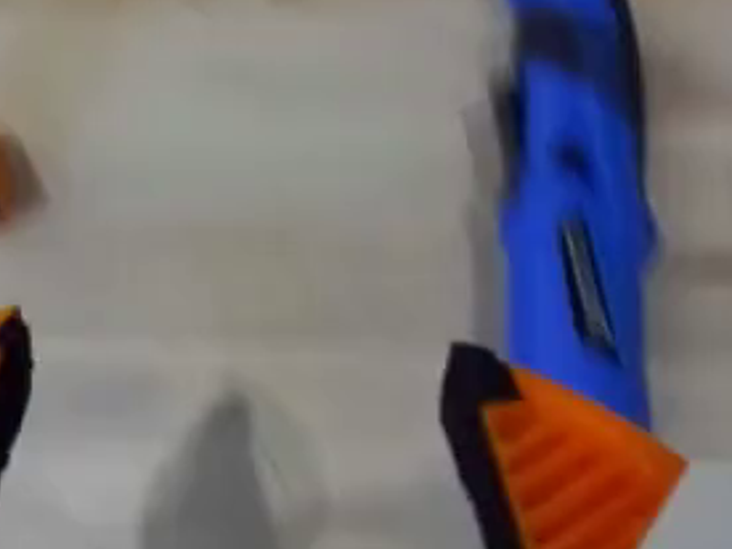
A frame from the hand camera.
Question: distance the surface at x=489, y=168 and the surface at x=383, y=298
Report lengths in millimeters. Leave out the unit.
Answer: 66

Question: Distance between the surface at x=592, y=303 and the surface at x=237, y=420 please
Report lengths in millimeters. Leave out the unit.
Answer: 133

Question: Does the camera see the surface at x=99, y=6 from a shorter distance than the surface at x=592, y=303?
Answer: nope

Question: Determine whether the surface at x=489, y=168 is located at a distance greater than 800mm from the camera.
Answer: nope

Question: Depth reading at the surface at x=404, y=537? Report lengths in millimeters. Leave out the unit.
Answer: 356

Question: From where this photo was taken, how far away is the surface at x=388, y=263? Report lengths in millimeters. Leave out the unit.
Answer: 378

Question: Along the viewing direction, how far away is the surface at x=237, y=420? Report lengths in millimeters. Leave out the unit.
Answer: 361

